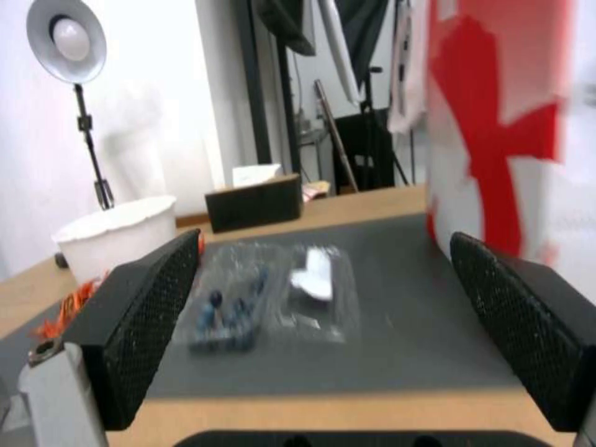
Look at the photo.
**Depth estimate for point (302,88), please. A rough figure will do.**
2.70 meters

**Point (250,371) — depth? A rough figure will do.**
0.31 meters

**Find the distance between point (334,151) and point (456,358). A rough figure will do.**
2.60 meters

